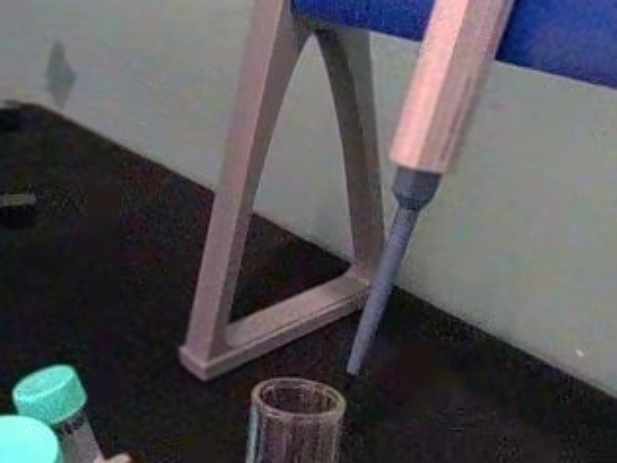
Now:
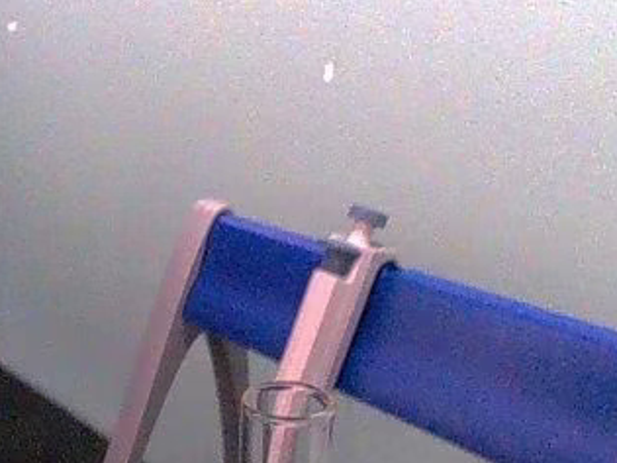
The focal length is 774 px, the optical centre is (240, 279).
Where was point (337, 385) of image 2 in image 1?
[498, 55]
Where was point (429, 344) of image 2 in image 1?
out of view
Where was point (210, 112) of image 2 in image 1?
out of view
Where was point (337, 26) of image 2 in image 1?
out of view
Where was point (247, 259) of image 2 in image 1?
out of view
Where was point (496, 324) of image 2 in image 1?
out of view
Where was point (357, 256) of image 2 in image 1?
out of view
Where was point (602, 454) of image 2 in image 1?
out of view
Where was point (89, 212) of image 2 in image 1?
out of view
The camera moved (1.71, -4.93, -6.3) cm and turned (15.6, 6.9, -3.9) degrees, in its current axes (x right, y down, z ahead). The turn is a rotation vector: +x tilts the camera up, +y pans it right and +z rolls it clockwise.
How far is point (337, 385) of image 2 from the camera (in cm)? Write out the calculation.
Match in image 1: (498, 55)
Lens distortion: small
With the camera's turn undone = (498, 55) rotated by (-15.6, -6.9, 3.9) degrees = (397, 289)
Disparity in y = 289 - 385 = -96 px
Pixels from centre = 289 - 279 = 10 px
Depth = (focal length * move down - pixels from centre * move ahead) / disparity = (774 * (-4.93) - 10 * (-6.3)) / (-96) = (-3815.82 - (-63)) / (-96) = -3752.82 / (-96) = 39.1 cm
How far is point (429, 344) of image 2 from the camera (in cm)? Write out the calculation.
Match in image 1: out of view, so can't triangulate
Estimated depth: about 35.6 cm
